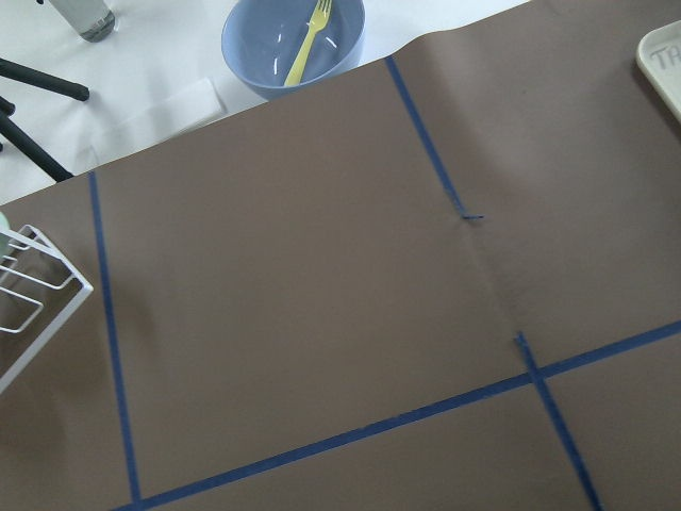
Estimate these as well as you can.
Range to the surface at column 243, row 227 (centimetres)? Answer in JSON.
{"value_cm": 55.7}
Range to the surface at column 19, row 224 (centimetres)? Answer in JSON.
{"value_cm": 61.8}
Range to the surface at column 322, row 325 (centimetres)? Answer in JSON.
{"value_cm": 50.3}
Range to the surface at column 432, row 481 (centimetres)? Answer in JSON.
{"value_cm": 43.7}
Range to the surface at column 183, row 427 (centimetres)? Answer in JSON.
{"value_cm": 49.6}
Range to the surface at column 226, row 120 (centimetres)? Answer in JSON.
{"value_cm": 60.9}
